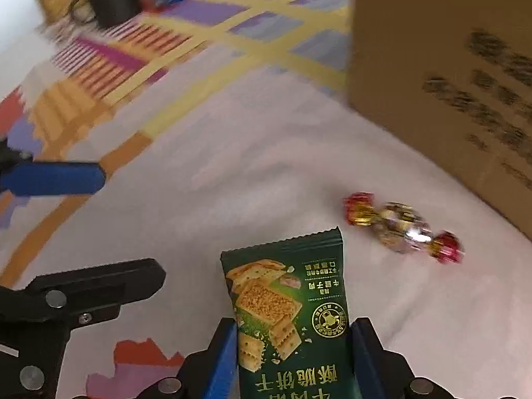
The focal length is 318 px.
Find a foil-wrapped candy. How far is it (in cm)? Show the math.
Pixel: (401, 227)
Edges: (391, 248), (414, 210)
Apparent span = √((414 - 391)² + (248 - 210)²) = 44 px
True span ≈ 2.1 cm
Distance = focal length · true span / apparent span = 318 · 2.1 / 44 = 15.2 cm
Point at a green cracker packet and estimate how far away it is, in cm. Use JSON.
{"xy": [290, 339], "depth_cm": 10.6}
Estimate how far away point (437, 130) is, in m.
0.153
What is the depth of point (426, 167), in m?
0.175
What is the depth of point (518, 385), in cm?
11.7
